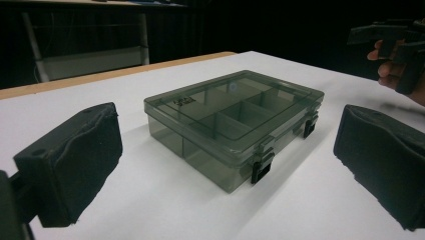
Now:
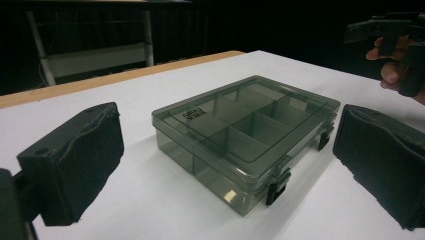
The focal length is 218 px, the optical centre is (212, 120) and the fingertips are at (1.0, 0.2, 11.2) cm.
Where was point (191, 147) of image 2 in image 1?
[181, 129]
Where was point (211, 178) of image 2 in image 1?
[201, 160]
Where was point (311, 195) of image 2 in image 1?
[294, 176]
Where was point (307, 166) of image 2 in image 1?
[292, 151]
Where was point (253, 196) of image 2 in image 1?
[238, 171]
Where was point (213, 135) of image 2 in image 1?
[202, 119]
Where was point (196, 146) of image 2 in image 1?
[186, 128]
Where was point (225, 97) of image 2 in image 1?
[216, 89]
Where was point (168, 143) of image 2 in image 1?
[161, 130]
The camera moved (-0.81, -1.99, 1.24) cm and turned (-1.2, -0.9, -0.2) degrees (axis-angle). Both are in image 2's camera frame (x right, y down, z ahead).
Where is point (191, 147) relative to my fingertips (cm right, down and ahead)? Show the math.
Same point in image 1: (181, 129)
Lens distortion: small
Without the rotation = (181, 129) rotated by (1.2, 0.9, 0.2) degrees = (184, 124)
Parallax in y = 124 - 147 = -23 px
Pixels from centre = 124 - 120 = 4 px
Depth = (focal length * move down - pixels from centre * move ahead) / parallax = (218 * (-1.99) - 4 * 1.24) / (-23) = (-433.82 - 4.96) / (-23) = -438.78 / (-23) = 19.1 cm
Right of the camera = (x - centre x) * depth / focal length = (191 - 212) * 19.1 / 218 = -1.8 cm
Down from the camera = (y - centre y) * depth / focal length = (147 - 120) * 19.1 / 218 = 2.4 cm
From the fingertips = (right, down, depth) - fingertips = (-1.8, 2.4, 19.1) - (1.0, 0.2, 11.2) = (-2.8, 2.2, 7.9) cm
Between the fingers? no
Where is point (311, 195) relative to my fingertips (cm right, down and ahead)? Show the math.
Same point in image 1: (294, 176)
Lens distortion: small
Without the rotation = (294, 176) rotated by (1.2, 0.9, 0.2) degrees = (297, 172)
Parallax in y = 172 - 195 = -23 px
Pixels from centre = 172 - 120 = 52 px
Depth = (focal length * move down - pixels from centre * move ahead) / parallax = (218 * (-1.99) - 52 * 1.24) / (-23) = (-433.82 - 64.48) / (-23) = -498.3 / (-23) = 21.7 cm
Right of the camera = (x - centre x) * depth / focal length = (311 - 212) * 21.7 / 218 = 9.9 cm
Down from the camera = (y - centre y) * depth / focal length = (195 - 120) * 21.7 / 218 = 7.5 cm
From the fingertips = (right, down, depth) - fingertips = (9.9, 7.5, 21.7) - (1.0, 0.2, 11.2) = (8.9, 7.3, 10.5) cm
Between the fingers? no
